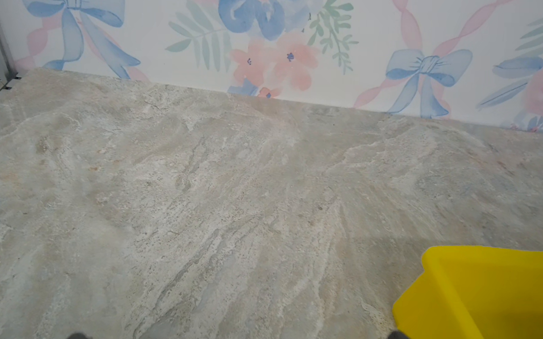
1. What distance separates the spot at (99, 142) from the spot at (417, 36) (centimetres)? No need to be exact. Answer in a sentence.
The real-world distance between the spot at (99, 142) and the spot at (417, 36) is approximately 50cm.
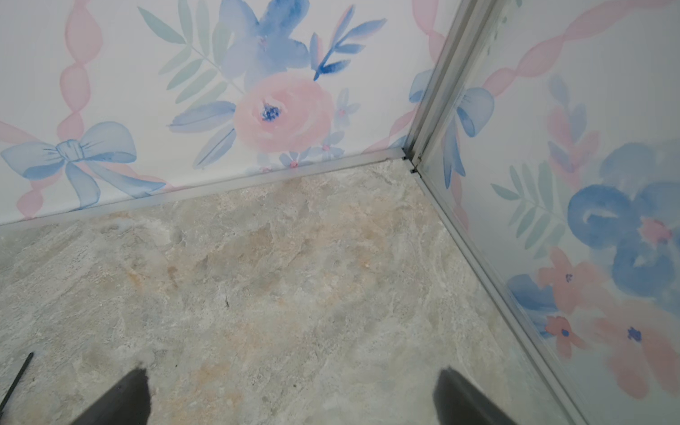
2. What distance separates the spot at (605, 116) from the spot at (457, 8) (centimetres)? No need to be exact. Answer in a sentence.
The real-world distance between the spot at (605, 116) and the spot at (457, 8) is approximately 20cm.
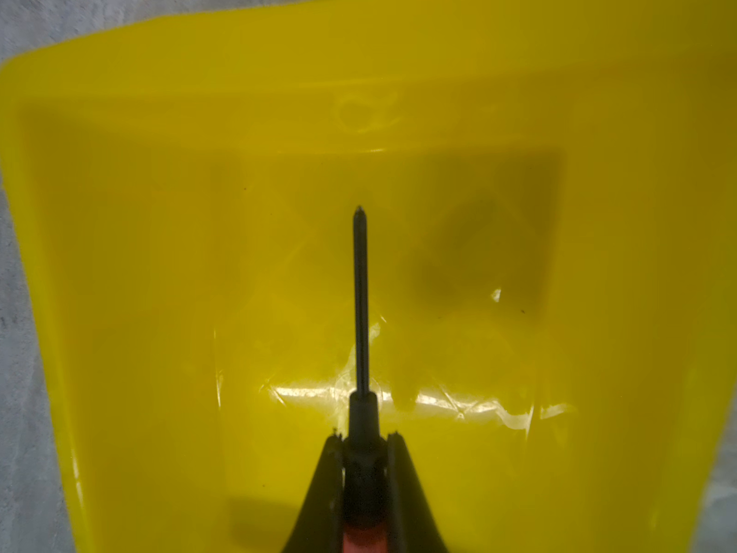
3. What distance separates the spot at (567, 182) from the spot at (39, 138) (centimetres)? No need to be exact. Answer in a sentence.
The real-world distance between the spot at (567, 182) and the spot at (39, 138) is approximately 18cm.
